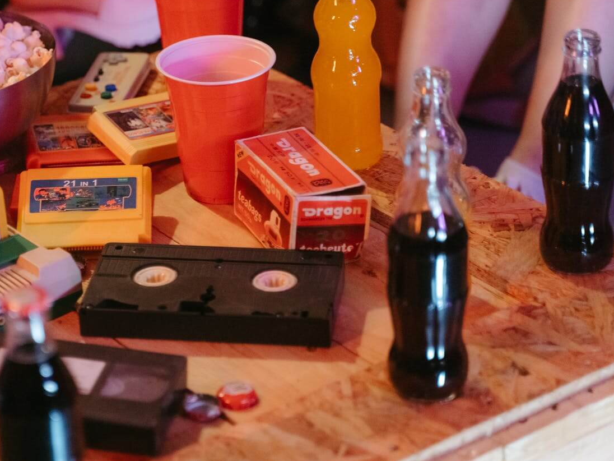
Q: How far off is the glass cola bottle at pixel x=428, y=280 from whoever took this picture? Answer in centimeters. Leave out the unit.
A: 113.8
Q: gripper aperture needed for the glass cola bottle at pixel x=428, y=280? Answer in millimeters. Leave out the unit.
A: 54
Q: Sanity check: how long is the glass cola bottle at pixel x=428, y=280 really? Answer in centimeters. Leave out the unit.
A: 18.0
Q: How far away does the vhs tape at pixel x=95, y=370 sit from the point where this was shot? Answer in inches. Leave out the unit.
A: 46.7
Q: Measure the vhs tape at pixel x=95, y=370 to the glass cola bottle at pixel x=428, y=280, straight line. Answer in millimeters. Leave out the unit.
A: 243
